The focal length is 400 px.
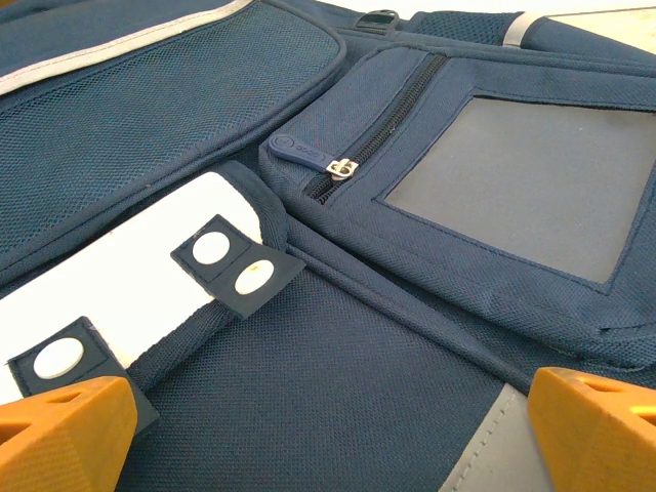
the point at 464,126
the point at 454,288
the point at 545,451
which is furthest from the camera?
the point at 464,126

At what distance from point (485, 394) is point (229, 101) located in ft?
0.565

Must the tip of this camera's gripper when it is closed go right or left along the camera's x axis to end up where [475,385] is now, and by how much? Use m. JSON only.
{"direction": "right", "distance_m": 0.042}

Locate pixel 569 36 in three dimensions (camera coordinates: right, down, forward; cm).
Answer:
(13.0, -11.0, 21.0)

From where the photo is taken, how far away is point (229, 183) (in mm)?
167

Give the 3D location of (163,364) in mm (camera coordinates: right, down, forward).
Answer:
(-49, 37, 122)

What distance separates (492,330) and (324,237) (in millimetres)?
68

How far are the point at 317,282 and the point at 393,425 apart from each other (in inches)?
2.03

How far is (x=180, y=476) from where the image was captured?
0.348ft

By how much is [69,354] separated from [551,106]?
213mm

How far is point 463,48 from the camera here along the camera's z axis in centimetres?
21.0

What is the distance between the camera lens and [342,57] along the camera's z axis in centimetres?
22.2

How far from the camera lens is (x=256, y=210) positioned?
0.157 metres

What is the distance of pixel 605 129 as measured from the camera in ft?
0.536

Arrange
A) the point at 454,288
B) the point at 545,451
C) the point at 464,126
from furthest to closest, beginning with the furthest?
the point at 464,126, the point at 454,288, the point at 545,451

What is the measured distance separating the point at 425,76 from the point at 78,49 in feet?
0.624

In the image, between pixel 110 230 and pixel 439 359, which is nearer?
pixel 439 359

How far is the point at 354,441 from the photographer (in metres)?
0.107

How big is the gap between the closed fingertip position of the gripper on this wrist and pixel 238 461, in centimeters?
3.7

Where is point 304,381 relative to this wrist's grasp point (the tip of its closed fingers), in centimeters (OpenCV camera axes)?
(-0.6, 0.7, 2.5)

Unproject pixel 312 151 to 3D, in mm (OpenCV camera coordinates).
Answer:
(-5, -41, 177)

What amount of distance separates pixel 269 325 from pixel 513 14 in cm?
22.6

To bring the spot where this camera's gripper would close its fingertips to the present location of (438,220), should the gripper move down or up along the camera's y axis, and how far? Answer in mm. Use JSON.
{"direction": "up", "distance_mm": 43}

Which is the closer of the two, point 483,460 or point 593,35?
point 483,460

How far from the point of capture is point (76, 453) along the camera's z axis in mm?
75

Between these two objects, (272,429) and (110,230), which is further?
(110,230)

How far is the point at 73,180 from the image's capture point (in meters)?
0.170
